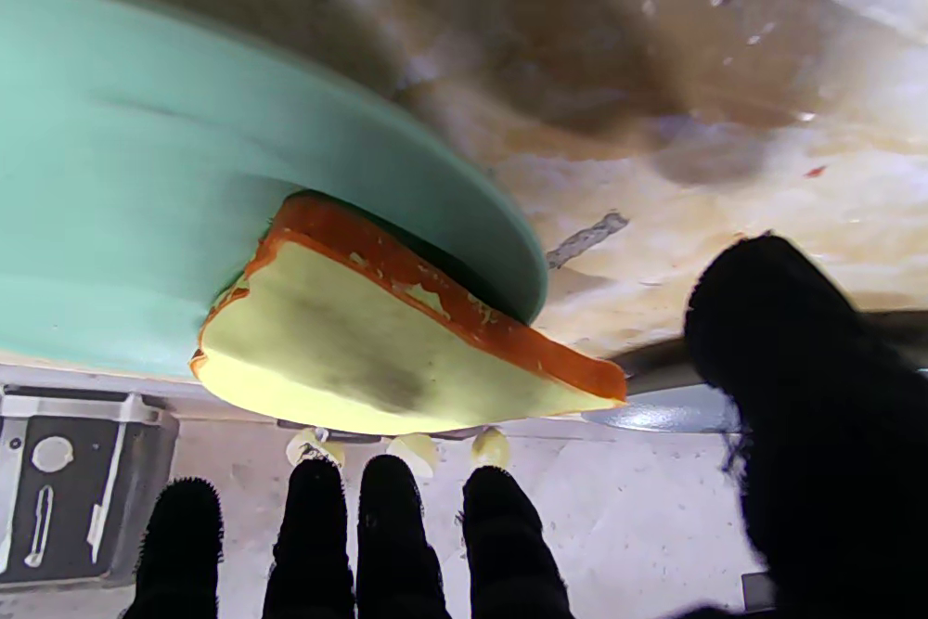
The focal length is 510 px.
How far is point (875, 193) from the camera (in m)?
0.112
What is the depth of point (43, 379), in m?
0.303
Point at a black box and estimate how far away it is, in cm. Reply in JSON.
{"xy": [62, 489], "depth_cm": 29.8}
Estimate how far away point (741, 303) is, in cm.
7.1
